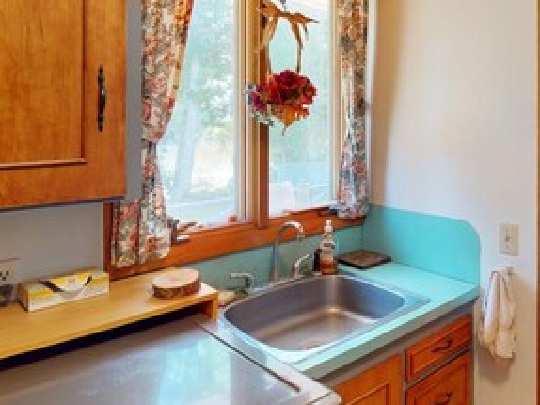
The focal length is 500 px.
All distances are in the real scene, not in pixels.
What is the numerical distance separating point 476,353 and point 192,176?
4.44 feet

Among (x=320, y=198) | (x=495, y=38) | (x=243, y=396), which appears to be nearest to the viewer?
(x=243, y=396)

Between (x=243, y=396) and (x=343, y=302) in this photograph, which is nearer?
(x=243, y=396)

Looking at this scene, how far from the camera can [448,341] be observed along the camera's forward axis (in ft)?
5.97

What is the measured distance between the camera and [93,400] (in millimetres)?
1080

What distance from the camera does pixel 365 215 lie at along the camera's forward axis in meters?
2.41

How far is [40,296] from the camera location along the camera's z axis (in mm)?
1414

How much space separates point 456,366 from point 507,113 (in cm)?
100

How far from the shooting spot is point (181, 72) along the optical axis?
1865 mm

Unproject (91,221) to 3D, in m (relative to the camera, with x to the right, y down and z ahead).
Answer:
(-0.51, 0.06, 1.60)

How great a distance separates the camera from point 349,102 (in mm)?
2299

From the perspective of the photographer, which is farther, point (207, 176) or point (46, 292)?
point (207, 176)

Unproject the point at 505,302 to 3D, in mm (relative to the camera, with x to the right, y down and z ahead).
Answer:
(894, 378, 1760)

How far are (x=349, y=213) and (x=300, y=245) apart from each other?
0.98ft

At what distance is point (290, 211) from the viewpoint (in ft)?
7.34

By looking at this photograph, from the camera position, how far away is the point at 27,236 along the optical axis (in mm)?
1500

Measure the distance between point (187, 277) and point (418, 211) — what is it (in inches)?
44.8

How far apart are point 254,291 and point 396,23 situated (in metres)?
1.35

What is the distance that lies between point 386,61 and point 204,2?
853 mm

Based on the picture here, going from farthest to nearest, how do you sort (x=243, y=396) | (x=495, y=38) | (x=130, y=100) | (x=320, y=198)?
(x=320, y=198) > (x=495, y=38) > (x=130, y=100) > (x=243, y=396)

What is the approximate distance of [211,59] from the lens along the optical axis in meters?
2.01

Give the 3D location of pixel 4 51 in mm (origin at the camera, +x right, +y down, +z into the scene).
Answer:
(-506, -292, 1109)
